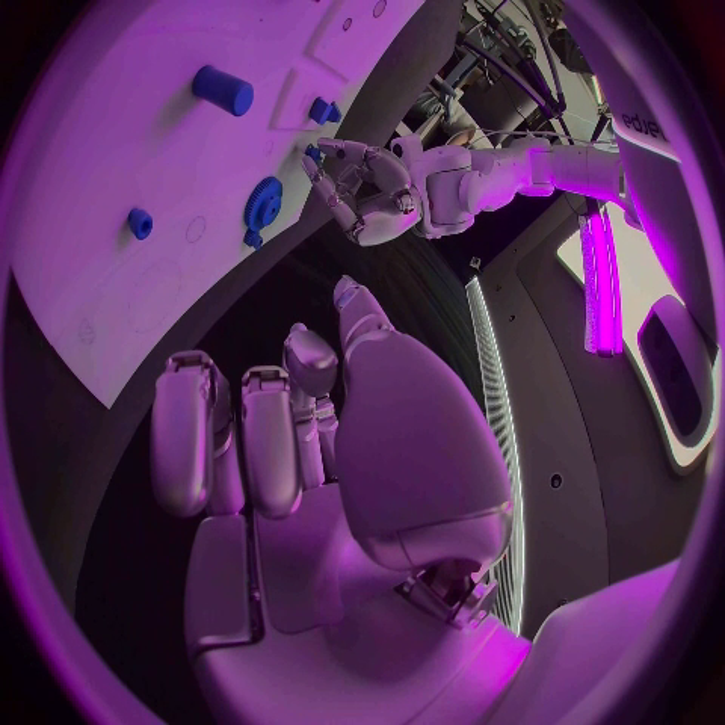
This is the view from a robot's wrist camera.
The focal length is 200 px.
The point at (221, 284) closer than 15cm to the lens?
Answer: nope
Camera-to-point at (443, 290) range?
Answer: 191.9cm from the camera.
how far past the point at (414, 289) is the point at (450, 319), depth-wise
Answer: 35.3cm, approximately.
